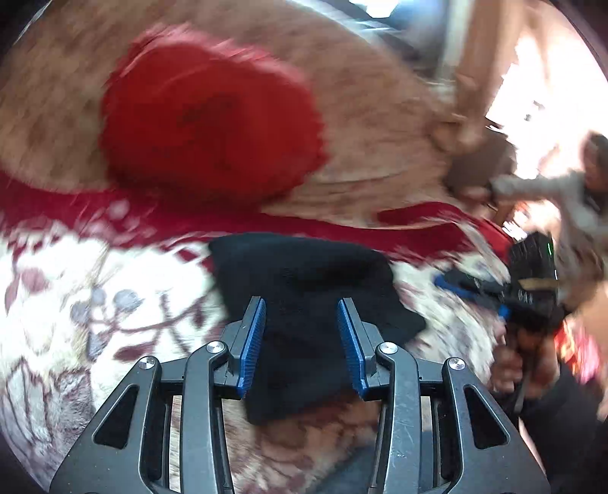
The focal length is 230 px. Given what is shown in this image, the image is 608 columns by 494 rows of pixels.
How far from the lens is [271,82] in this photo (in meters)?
0.311

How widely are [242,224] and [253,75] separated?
0.243 meters

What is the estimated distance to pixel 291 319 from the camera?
164 mm

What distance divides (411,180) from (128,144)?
81.6 cm

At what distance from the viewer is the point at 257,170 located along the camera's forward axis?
1.234 feet

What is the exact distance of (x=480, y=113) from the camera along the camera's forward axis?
66.7 centimetres

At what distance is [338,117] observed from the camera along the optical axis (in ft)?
1.819

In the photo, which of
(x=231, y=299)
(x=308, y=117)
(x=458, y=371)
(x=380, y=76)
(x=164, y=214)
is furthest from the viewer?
(x=380, y=76)

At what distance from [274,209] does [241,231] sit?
0.187 meters

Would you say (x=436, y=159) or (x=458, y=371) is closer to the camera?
(x=458, y=371)

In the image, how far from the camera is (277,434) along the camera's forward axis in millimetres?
145

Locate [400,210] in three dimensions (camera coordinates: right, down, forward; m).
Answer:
(0.306, -0.116, 0.670)

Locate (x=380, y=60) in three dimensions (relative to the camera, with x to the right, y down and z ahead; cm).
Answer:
(24.2, -57.2, 51.1)

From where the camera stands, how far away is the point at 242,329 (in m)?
0.091

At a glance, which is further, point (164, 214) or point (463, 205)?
point (463, 205)

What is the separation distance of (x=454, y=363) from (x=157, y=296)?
22.6 centimetres

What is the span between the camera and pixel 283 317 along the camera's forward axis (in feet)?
0.538

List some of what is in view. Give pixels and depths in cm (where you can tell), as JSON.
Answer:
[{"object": "red cushion", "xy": [205, 125], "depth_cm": 29.1}, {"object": "black pants", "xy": [312, 304], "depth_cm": 18.1}, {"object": "patterned blanket", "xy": [76, 296]}]
